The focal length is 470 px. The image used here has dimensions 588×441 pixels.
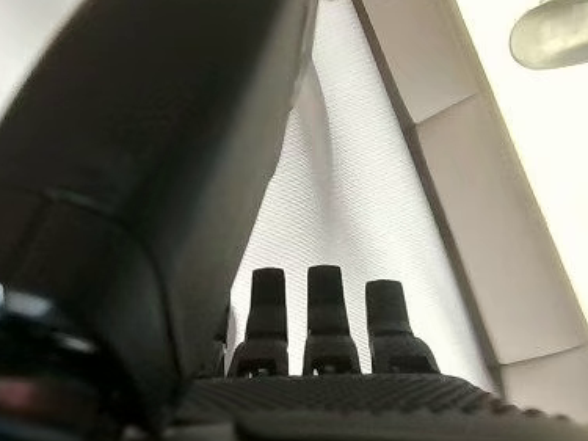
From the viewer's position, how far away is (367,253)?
38.0 centimetres

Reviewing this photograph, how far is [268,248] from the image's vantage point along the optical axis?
34.7 cm

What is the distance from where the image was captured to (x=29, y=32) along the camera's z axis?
0.336m

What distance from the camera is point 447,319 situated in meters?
0.403

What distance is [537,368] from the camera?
1.714 ft

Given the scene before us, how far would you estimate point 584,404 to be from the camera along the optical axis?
20.76 inches

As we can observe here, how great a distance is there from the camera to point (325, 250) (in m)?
0.363
